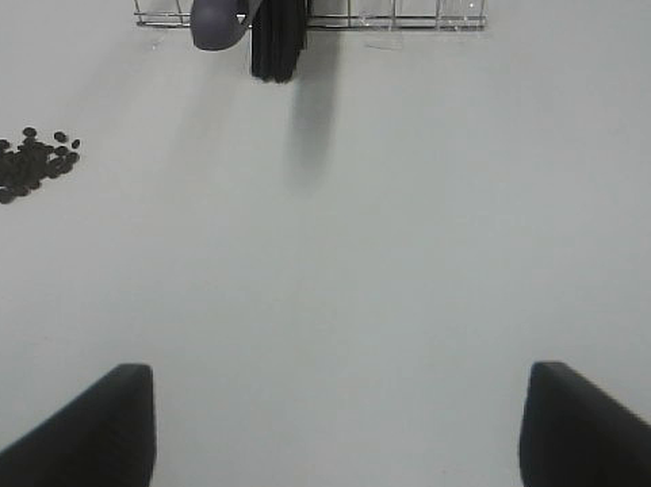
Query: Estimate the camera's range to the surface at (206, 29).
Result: 35.6 centimetres
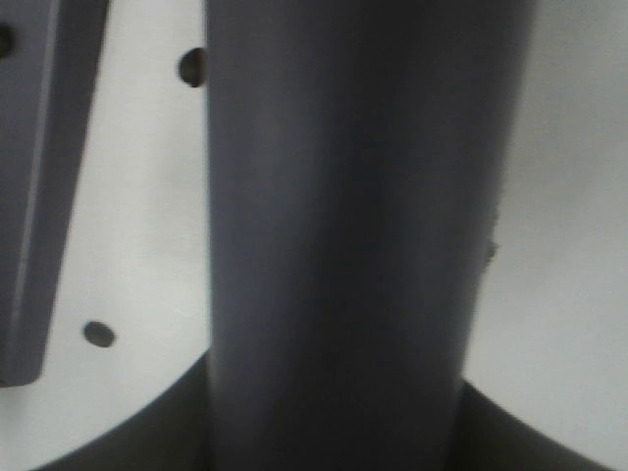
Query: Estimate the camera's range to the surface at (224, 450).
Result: 6.9 centimetres
